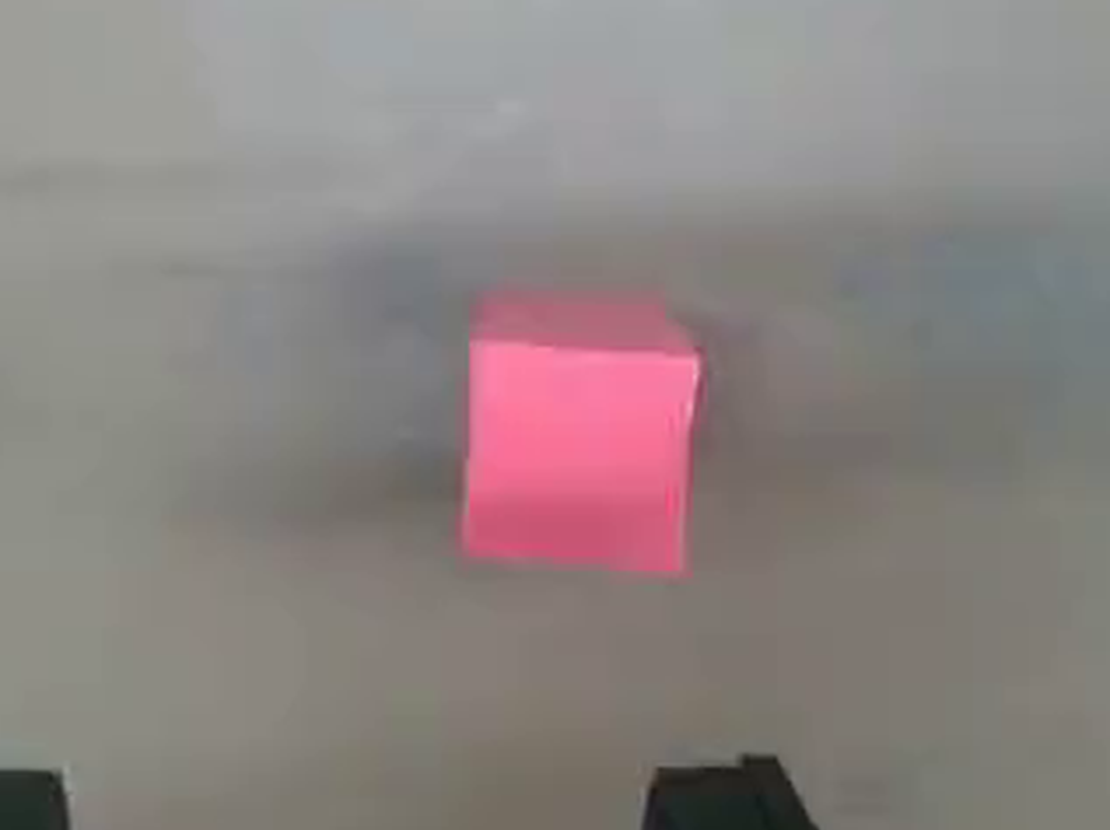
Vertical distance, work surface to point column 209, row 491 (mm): 0
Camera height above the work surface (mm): 475
